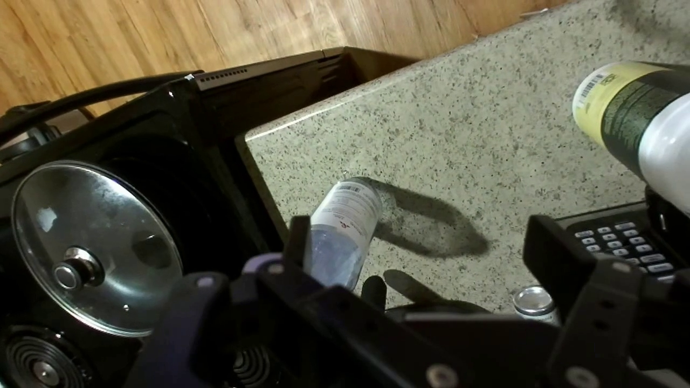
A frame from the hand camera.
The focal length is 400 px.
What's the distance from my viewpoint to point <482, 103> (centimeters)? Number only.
46.6
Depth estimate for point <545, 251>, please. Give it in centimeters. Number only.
14.6
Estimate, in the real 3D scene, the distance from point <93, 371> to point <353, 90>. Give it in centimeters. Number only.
74.8
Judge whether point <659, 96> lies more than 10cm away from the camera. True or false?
true
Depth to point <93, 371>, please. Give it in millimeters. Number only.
775
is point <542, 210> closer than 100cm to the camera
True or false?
true
